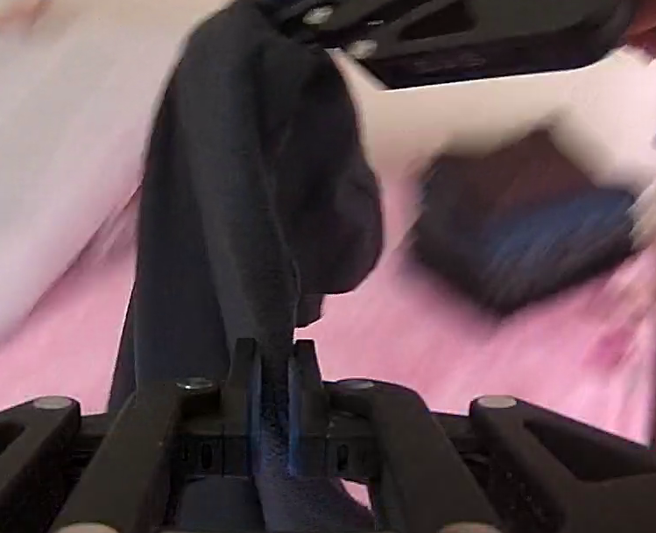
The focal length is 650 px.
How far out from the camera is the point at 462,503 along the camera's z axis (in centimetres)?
7.2

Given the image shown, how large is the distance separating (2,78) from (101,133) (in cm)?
44.1

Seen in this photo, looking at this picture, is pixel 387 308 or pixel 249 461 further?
pixel 387 308

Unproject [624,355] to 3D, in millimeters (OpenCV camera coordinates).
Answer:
(416, 131, 845)

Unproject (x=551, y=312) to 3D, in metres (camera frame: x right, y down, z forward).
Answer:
(0.322, 0.069, 0.905)

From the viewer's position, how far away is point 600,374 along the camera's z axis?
32.26 inches

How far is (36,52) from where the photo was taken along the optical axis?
54.31 inches

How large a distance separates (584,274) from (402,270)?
0.998ft

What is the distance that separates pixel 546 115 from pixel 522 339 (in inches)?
20.59

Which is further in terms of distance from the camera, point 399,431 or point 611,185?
point 611,185

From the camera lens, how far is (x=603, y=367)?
83.1 cm

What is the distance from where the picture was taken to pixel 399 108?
1.325 metres

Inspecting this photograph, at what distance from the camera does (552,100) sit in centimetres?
119.1

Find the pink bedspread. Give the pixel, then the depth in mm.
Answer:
(511, 364), 858 mm

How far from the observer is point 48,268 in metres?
0.898

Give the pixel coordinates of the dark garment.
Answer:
(238, 181)

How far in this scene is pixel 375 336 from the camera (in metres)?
0.939

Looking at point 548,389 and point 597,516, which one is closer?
point 597,516

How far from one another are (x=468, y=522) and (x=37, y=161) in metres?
1.177
